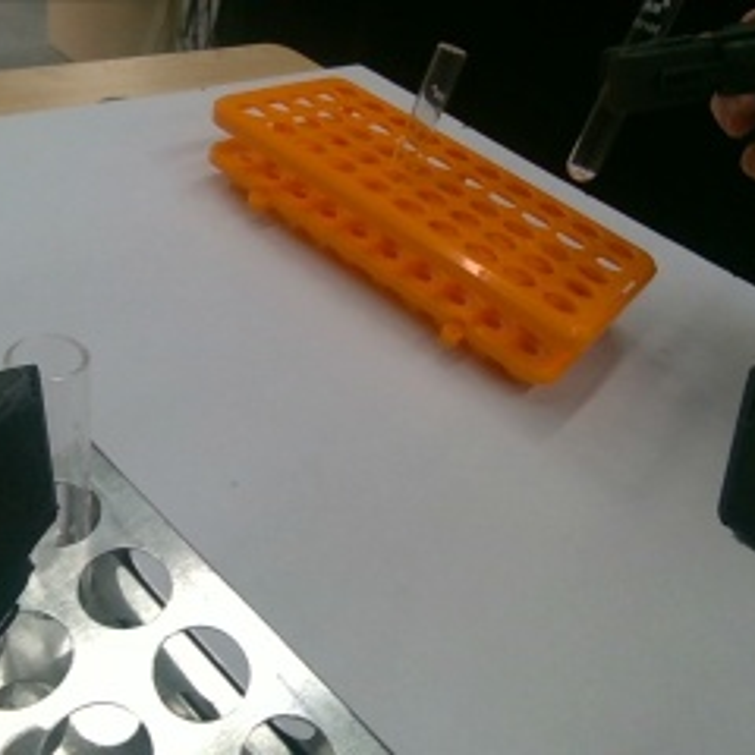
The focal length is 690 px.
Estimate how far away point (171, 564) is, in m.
0.146
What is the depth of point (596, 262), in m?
0.360
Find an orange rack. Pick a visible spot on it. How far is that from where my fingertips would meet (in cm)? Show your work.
Where the fingertips would meet: at (375, 389), depth ≈ 11.2 cm
Orange rack: at (520, 275), depth ≈ 33.4 cm
Ahead = object depth - fingertip depth = 33.4 - 11.2 = 22.2 cm
Right of the fingertips ≈ 9.1 cm
Down from the fingertips ≈ -5.2 cm
Total distance = √(ahead² + right² + down²) = √(22.2² + 9.1² + (-5.2)²) = 24.5 cm
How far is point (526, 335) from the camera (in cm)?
33.9
